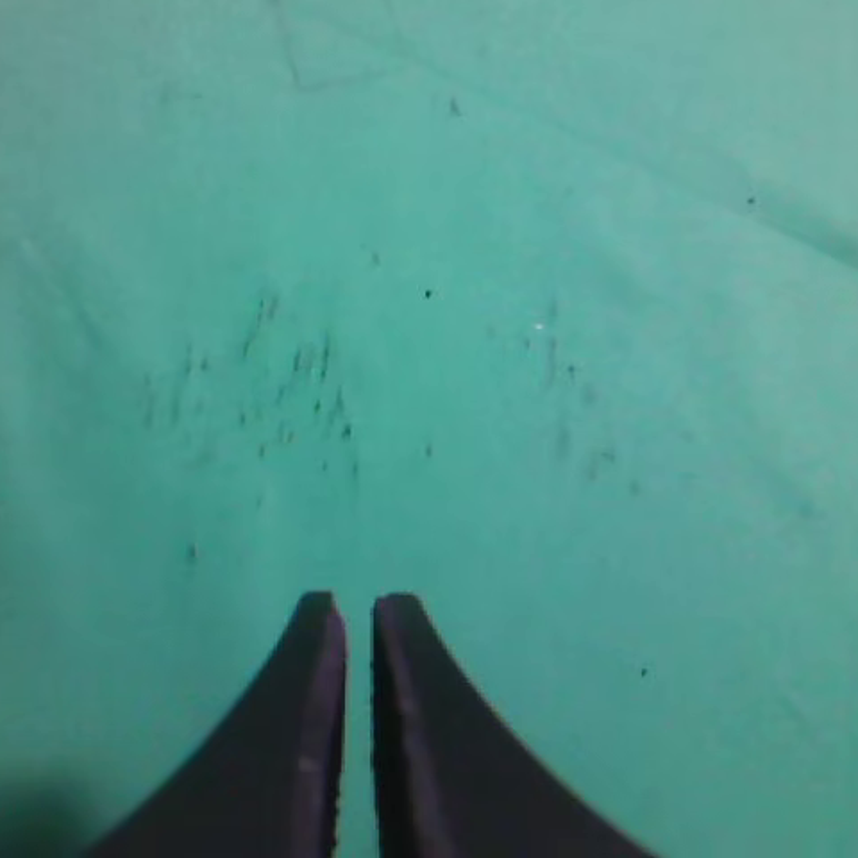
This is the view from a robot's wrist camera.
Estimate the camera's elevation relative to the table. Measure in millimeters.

233

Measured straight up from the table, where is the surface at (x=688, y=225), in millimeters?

0

